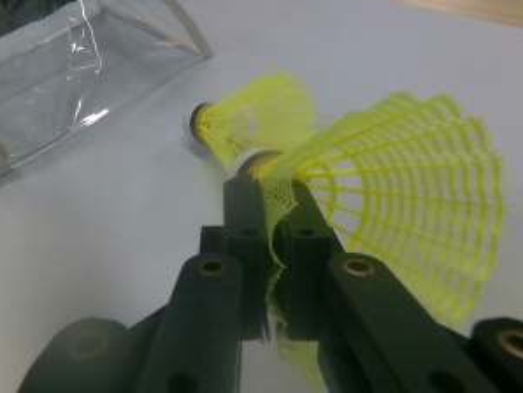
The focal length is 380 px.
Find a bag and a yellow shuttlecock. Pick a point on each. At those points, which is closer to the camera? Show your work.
Bag: at (4, 55), depth ≈ 41.6 cm
Yellow shuttlecock: at (262, 118), depth ≈ 22.2 cm
Depths: 22.2 < 41.6
Closer to the camera: yellow shuttlecock
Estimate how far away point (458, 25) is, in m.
0.28
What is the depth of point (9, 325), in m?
0.19
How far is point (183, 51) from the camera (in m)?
0.34
